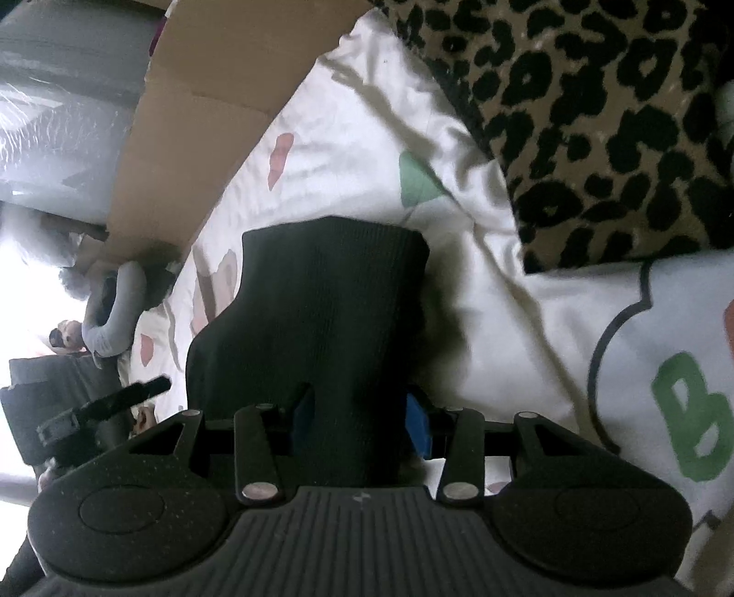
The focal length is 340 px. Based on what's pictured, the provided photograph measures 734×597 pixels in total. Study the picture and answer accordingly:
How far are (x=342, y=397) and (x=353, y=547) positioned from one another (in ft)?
0.39

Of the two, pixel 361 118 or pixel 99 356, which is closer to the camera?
pixel 361 118

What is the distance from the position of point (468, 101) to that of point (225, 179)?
0.54 meters

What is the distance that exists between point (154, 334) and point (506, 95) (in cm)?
79.2

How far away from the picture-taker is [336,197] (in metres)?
0.27

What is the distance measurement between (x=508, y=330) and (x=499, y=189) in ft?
0.23

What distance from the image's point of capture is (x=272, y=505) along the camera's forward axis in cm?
5.4

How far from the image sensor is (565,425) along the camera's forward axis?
0.11m

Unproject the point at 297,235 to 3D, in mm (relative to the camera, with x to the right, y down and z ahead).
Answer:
(-45, -52, 226)

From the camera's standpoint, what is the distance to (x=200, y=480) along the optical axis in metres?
0.06

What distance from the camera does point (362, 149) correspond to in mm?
246

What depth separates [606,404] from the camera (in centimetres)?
10.3

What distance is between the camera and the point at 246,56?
1.059ft

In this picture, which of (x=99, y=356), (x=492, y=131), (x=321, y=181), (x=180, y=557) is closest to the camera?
(x=180, y=557)

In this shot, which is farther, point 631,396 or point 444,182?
point 444,182

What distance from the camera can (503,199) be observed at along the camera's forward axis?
5.84 inches

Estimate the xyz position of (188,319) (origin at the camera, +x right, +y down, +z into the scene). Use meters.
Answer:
(-0.308, 0.013, 0.544)

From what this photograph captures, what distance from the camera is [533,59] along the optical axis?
105 mm

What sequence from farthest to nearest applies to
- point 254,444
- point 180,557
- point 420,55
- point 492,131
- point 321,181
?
1. point 321,181
2. point 420,55
3. point 492,131
4. point 254,444
5. point 180,557

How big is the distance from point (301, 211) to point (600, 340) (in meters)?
0.27

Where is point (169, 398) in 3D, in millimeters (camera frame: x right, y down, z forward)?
(-396, 175, 597)

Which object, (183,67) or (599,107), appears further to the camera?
(183,67)

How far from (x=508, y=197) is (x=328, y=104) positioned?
241mm
